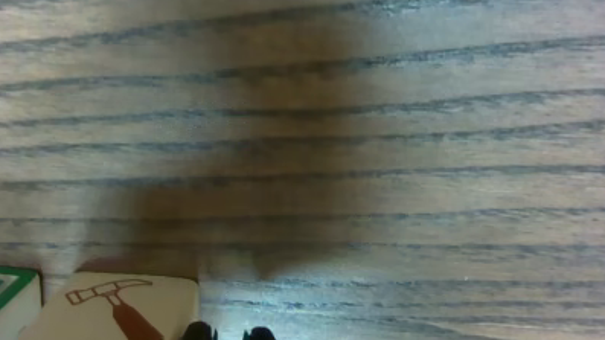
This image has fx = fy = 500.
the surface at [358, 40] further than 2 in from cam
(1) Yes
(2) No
(1)
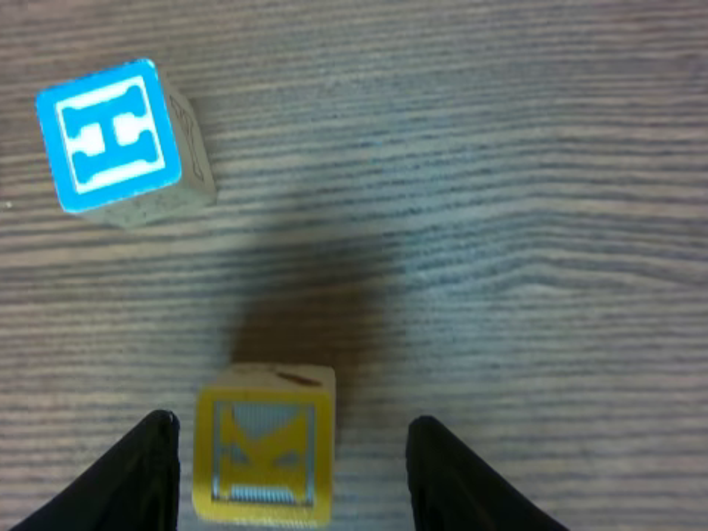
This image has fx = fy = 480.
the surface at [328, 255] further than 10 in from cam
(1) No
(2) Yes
(1)
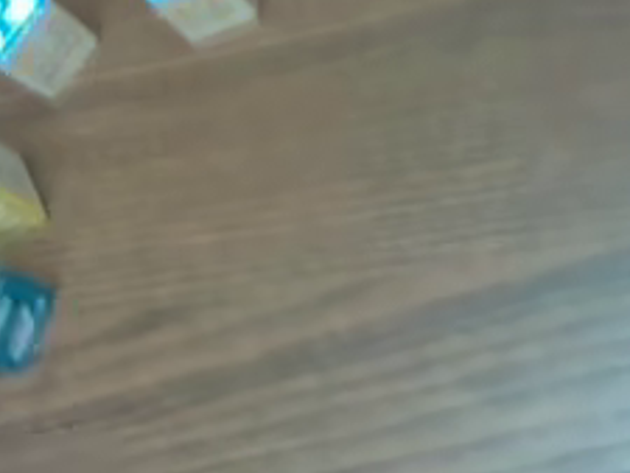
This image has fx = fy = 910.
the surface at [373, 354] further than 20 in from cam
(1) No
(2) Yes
(1)
